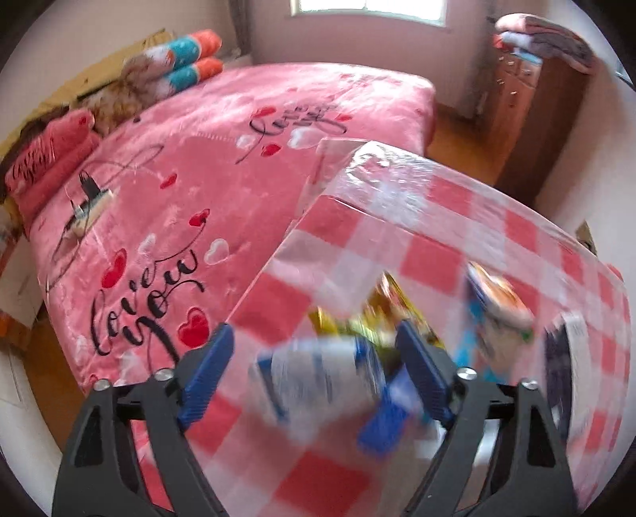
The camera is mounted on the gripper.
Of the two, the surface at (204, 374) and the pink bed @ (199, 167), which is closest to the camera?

It looks like the surface at (204, 374) is nearer.

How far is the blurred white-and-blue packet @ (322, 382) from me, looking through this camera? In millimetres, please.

Maybe 128 millimetres.

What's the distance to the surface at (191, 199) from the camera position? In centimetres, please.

Its depth is about 45.1 centimetres.

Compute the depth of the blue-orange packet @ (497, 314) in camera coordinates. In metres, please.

Close to 0.138 metres.

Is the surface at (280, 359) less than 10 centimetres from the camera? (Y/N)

N

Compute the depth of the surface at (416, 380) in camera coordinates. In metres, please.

Close to 0.079 metres.

